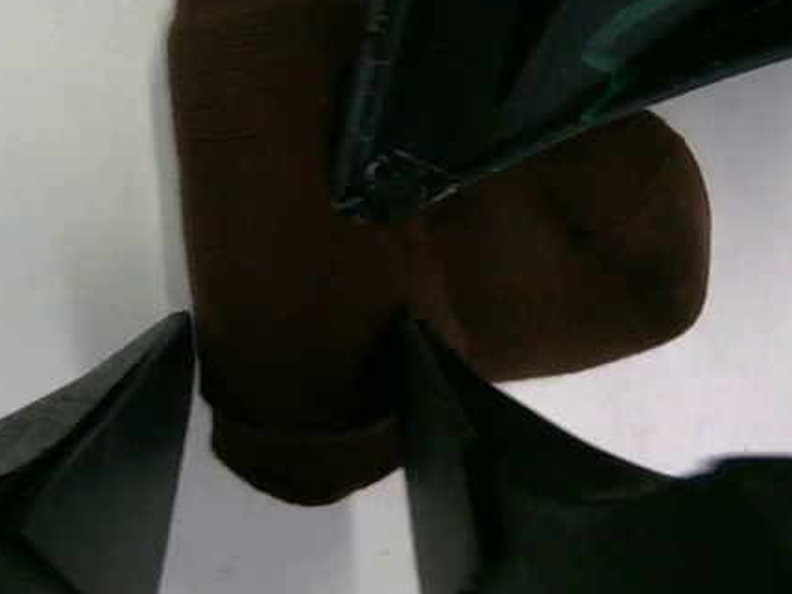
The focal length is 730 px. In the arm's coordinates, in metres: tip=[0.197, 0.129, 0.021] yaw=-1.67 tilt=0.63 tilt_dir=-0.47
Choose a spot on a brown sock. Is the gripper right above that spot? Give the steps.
Brown sock: pixel (556, 268)
Going straight down, the gripper lands at: (290, 331)
Gap right in the image ≈ 0.058 m
Gap up in the image ≈ 0.010 m
Image right, in the arm's axes = (cos(yaw), sin(yaw)) = (cos(-1.67), sin(-1.67)) = (-0.099, -0.995)
Image up, in the arm's axes = (-sin(yaw), cos(yaw)) = (0.995, -0.099)
Move = gap right × image right + gap up × image up = 0.058 × (-0.099, -0.995) + 0.010 × (0.995, -0.099) = (0.004, -0.059) m
New position = tip + move = (0.197, 0.129) + (0.004, -0.059) = (0.201, 0.070) m
Distance to move = √(0.004² + (-0.059)²) = 0.059 m
Lined up (within 0.02 m)? 0.059 ≥ 0.02, so no
